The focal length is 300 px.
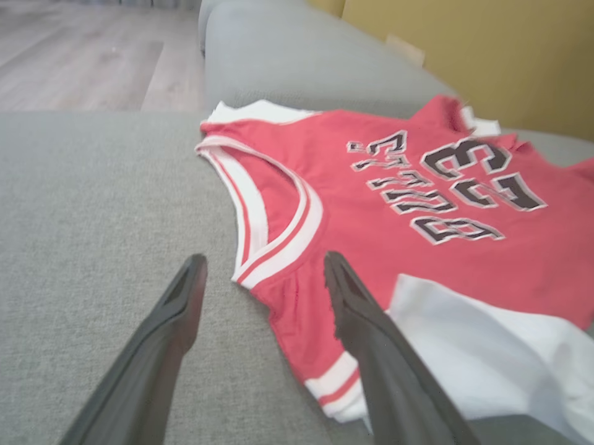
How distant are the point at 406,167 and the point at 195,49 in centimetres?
206.3

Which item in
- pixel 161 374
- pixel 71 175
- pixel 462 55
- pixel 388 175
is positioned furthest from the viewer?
pixel 462 55

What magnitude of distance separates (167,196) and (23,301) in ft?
0.357

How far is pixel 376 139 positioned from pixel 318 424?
275 mm

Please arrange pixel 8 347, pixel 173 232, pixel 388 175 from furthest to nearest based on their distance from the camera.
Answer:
1. pixel 388 175
2. pixel 173 232
3. pixel 8 347

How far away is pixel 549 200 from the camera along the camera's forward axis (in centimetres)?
29.2

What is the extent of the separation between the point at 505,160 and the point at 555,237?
91 millimetres

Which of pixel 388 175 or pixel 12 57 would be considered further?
pixel 12 57

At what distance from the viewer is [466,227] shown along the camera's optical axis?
24.4cm

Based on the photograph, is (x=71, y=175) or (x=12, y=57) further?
(x=12, y=57)

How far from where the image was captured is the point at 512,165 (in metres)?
0.309

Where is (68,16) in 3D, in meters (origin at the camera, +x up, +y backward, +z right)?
(1.600, -2.133, -1.749)

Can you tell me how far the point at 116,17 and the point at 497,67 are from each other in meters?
2.780

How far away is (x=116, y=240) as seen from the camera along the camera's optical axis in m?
0.177

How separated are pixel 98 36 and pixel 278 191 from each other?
7.710 ft

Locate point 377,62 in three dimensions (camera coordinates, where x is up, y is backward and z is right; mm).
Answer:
(376, -741, 187)

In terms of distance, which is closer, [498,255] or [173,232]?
[173,232]

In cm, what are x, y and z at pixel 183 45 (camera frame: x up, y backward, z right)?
(115.5, -192.1, -73.6)

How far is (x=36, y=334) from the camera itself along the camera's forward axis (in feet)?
0.422

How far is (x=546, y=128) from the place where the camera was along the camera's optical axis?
664mm

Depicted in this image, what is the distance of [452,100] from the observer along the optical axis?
0.357 meters

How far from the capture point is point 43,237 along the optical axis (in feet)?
0.554

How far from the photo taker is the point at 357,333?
0.080 metres
